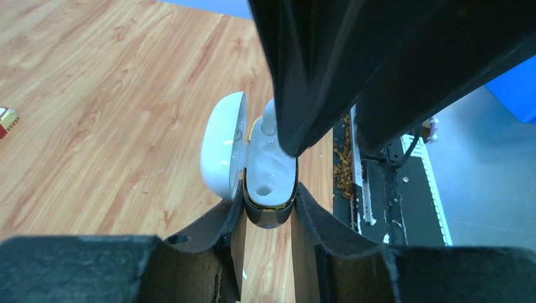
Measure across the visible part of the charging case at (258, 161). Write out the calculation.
Real size ≈ 4.1 cm
Endpoints: (201, 145), (297, 172)
Size in pixels = √((297 - 201)² + (172 - 145)²) = 100 px
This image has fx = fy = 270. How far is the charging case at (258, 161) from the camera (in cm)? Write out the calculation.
Depth = focal length · real size / size in pixels = 270 · 4.1 / 100 = 11.1 cm
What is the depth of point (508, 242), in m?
0.373
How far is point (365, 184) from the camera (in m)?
0.400
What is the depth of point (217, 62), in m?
0.521
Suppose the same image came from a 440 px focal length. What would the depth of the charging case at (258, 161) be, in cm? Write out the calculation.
Depth = focal length · real size / size in pixels = 440 · 4.1 / 100 = 18.0 cm
